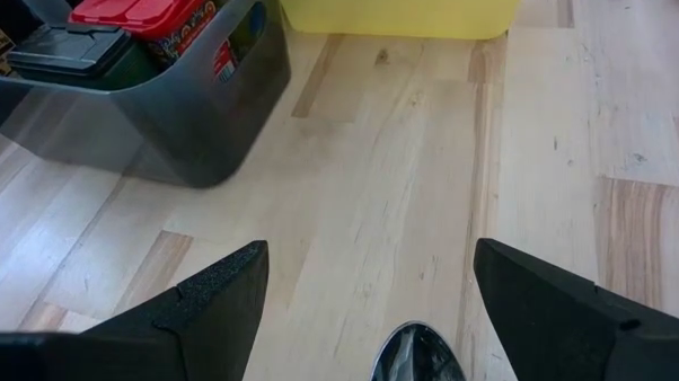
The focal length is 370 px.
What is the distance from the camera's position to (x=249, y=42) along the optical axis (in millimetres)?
207

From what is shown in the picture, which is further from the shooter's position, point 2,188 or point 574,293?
point 2,188

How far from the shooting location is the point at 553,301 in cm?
7.3

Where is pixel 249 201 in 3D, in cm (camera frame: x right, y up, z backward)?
(-5.1, -0.6, -20.7)

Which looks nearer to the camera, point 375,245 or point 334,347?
point 334,347

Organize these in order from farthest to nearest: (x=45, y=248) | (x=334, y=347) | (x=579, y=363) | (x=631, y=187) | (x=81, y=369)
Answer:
(x=45, y=248), (x=631, y=187), (x=334, y=347), (x=579, y=363), (x=81, y=369)

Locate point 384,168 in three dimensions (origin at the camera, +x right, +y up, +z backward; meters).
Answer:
(0.025, 0.012, -0.207)

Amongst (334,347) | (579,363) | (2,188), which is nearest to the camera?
(579,363)

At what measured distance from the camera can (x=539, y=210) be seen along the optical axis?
0.179m

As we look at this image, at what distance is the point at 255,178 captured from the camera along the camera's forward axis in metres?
0.216

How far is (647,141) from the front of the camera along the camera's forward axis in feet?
0.633

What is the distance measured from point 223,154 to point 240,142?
0.014 m

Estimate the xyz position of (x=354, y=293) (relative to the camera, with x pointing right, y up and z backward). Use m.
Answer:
(0.007, -0.048, -0.169)

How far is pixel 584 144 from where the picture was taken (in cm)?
19.7

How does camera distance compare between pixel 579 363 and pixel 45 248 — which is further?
pixel 45 248

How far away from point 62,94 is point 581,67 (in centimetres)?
29.0

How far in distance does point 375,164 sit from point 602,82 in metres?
0.149

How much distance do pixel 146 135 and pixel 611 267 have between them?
226mm

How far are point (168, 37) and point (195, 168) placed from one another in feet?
0.223

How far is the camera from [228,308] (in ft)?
0.253

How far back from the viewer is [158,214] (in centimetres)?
21.1

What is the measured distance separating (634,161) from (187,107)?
8.96 inches

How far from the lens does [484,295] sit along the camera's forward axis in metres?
0.101
